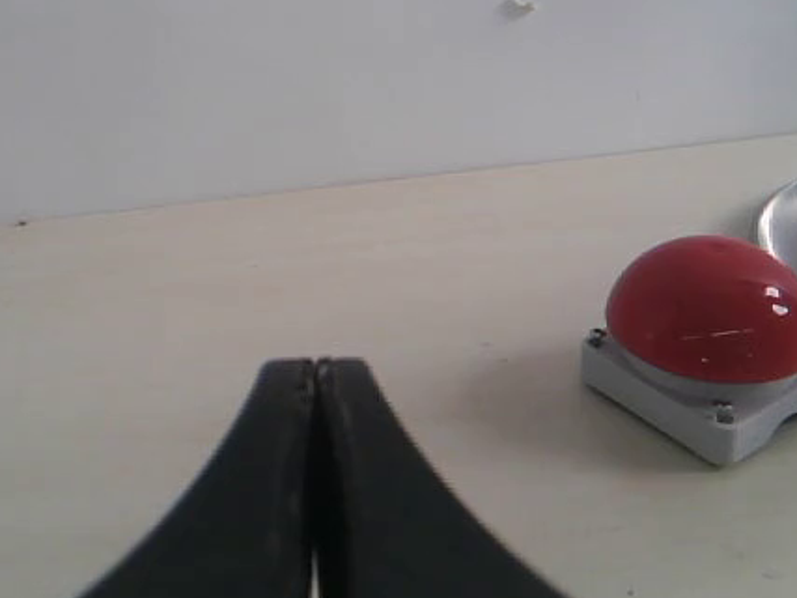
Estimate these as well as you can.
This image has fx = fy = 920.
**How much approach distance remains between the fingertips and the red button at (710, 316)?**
~25.3 centimetres.

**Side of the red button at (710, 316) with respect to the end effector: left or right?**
Right.

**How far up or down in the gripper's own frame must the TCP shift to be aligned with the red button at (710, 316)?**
Down by 12.3 centimetres.

